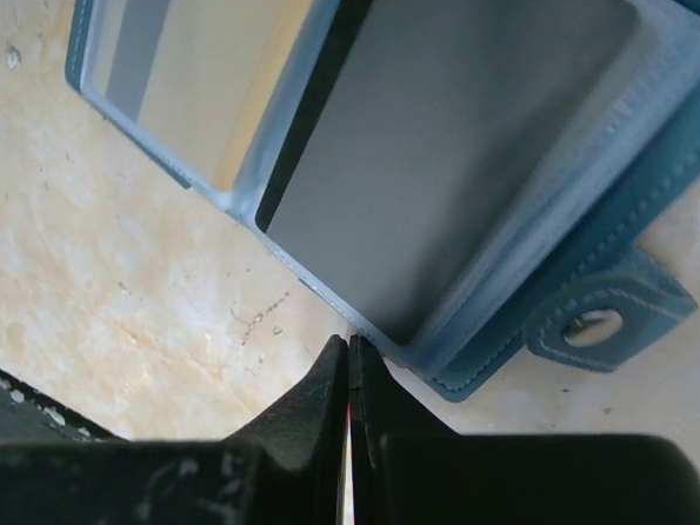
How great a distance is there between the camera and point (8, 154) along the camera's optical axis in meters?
0.208

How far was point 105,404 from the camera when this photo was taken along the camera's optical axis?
0.238 m

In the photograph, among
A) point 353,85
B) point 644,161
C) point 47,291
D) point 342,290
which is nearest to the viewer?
point 644,161

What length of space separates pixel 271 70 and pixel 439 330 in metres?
0.074

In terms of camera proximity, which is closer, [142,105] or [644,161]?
[644,161]

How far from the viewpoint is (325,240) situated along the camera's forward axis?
13.1 cm

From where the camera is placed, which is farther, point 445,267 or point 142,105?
point 142,105

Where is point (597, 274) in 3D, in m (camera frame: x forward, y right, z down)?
(0.100, 0.050, 0.002)

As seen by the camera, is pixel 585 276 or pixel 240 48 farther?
pixel 240 48

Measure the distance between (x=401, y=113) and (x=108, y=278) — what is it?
0.483 ft

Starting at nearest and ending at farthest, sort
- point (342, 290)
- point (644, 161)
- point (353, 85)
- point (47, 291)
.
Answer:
point (644, 161)
point (353, 85)
point (342, 290)
point (47, 291)

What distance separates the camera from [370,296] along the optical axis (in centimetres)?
13.0

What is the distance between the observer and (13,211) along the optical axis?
8.66 inches

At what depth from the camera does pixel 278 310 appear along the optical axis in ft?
0.536

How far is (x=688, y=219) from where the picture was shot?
100 millimetres

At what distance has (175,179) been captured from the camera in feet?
0.521

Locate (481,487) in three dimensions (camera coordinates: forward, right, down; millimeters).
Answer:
(32, 8, 14)

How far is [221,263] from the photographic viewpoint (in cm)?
16.9

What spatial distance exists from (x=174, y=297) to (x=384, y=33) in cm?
12.3

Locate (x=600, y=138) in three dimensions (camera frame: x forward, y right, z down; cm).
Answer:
(9.0, 4.5, -2.2)

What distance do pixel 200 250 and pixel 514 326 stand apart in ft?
0.346

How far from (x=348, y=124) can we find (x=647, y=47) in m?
0.060
